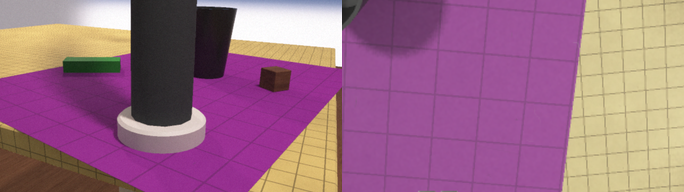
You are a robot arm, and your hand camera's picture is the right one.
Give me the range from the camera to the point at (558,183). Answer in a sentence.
Relative to the camera, the point at (558,183) sits at a depth of 20.9 in.
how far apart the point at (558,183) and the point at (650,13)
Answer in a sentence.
From the point at (558,183) to the point at (650,13) it is 7.6 in.
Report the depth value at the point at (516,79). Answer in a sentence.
The distance between the lens and the point at (516,79) is 19.7 in.
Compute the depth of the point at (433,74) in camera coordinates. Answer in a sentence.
The point at (433,74) lies at roughly 19.4 in from the camera.
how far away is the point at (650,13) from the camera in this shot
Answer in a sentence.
The distance between the lens and the point at (650,13) is 19.4 in.
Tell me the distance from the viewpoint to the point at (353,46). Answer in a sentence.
The z-distance from the camera to the point at (353,46) is 18.9 in.
